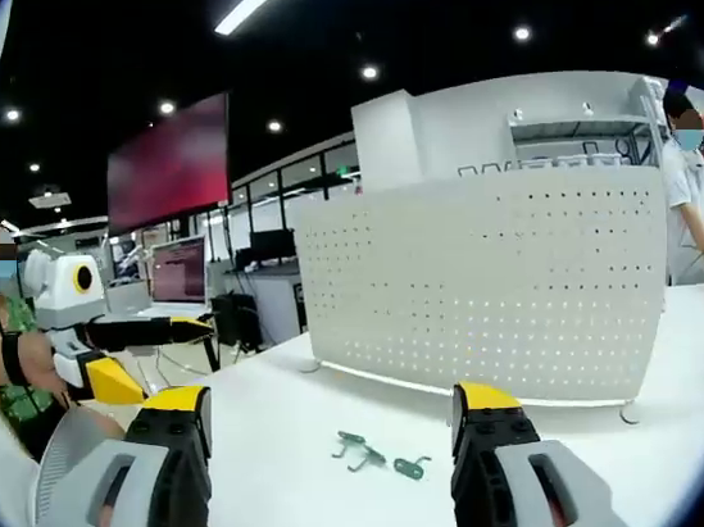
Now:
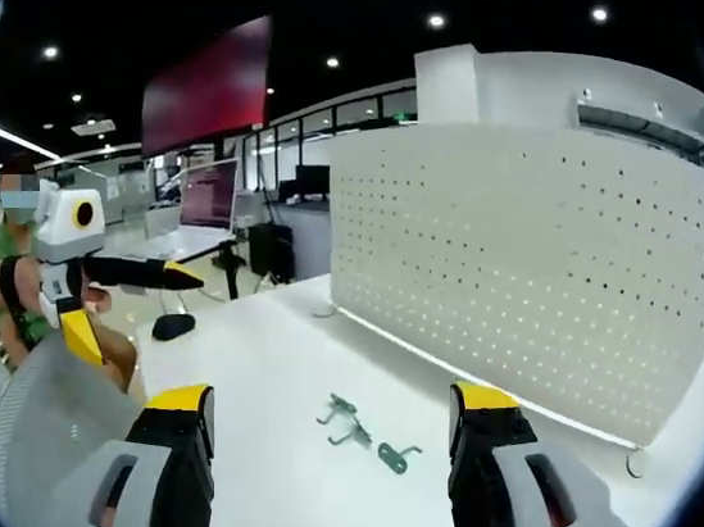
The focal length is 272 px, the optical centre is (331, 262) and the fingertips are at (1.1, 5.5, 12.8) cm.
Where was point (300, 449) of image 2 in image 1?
[323, 481]
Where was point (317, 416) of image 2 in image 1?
[331, 452]
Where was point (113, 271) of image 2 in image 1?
[119, 334]
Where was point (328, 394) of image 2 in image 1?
[336, 433]
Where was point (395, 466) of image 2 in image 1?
[412, 474]
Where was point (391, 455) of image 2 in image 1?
[407, 466]
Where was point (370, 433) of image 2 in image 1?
[383, 454]
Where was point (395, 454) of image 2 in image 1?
[410, 464]
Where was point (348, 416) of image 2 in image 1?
[358, 446]
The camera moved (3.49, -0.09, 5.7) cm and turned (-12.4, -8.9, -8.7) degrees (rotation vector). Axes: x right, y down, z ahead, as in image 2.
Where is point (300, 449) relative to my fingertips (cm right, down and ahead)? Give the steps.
Same point in image 1: (323, 481)
Lens distortion: too large to triangulate
Depth by eye: about 26.0 cm
Right of the camera: about -3.6 cm
Down from the camera: about 21.8 cm
From the fingertips = (right, down, depth) - fingertips = (-3.6, 21.8, 26.0) - (1.1, 5.5, 12.8) = (-4.7, 16.3, 13.2) cm
Between the fingers? no
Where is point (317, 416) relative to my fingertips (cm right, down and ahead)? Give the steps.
Same point in image 1: (331, 452)
Lens distortion: too large to triangulate
Depth by eye: about 31.3 cm
Right of the camera: about -1.9 cm
Down from the camera: about 20.0 cm
From the fingertips = (right, down, depth) - fingertips = (-1.9, 20.0, 31.3) - (1.1, 5.5, 12.8) = (-3.0, 14.5, 18.5) cm
Between the fingers? no
